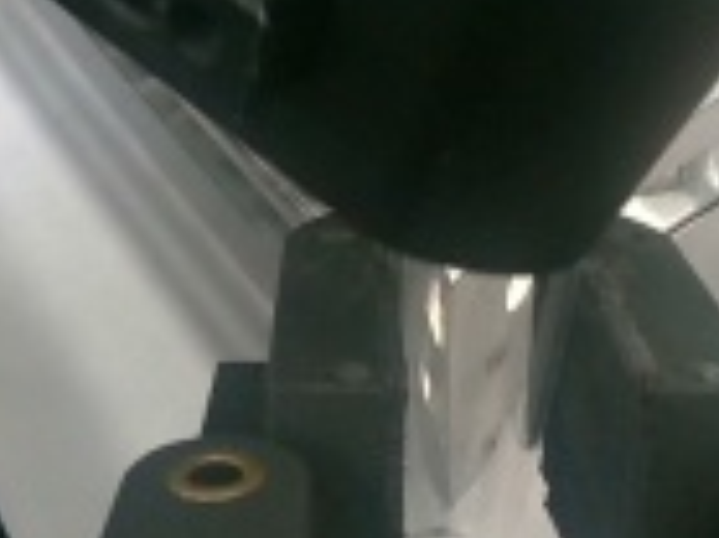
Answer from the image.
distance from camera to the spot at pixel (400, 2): 5.5cm.
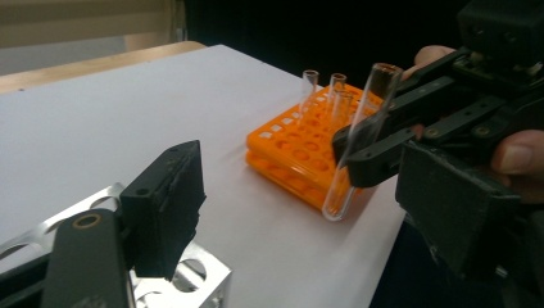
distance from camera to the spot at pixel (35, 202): 24.6cm.
